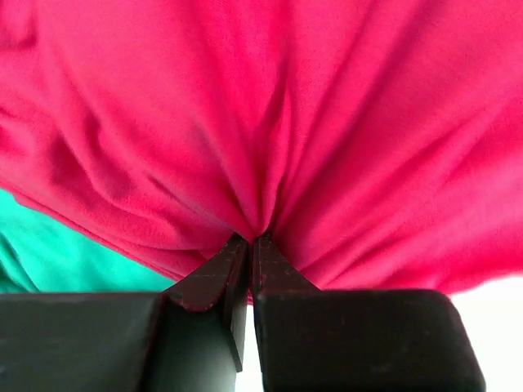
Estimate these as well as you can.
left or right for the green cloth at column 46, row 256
left
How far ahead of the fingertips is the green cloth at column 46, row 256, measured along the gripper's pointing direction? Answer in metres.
0.006
